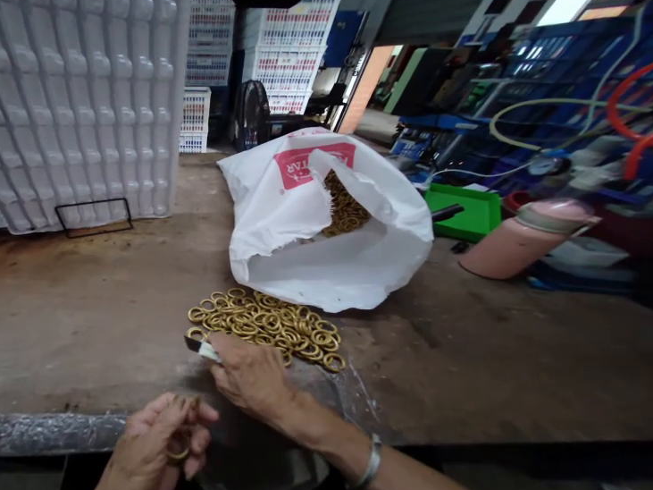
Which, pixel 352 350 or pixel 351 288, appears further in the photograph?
pixel 351 288

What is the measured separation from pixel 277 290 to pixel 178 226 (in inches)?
12.07

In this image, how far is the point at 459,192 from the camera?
3.234 ft

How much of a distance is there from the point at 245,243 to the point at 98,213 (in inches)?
14.16

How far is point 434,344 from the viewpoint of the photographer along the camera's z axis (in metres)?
0.516

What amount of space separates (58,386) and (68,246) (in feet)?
1.165

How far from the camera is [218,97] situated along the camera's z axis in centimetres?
319.5

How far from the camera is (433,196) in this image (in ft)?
3.091

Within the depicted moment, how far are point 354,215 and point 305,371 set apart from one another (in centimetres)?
51.3

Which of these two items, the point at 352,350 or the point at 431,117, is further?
the point at 431,117

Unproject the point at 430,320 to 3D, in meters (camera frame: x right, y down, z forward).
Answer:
(0.144, 0.157, 0.561)

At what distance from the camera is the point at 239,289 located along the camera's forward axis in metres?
0.473

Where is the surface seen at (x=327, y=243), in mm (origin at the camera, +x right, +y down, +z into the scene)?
(-2, -5, 618)

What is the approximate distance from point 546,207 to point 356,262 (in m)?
0.290

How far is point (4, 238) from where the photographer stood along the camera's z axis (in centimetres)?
37.5

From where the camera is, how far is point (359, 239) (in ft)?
2.128

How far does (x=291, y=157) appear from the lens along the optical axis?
0.593 meters

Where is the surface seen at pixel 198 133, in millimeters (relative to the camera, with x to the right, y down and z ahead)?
(-1079, -1380, 2351)

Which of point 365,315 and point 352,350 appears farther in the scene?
point 365,315

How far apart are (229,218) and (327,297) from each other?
0.339 meters

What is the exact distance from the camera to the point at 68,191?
15.50 inches
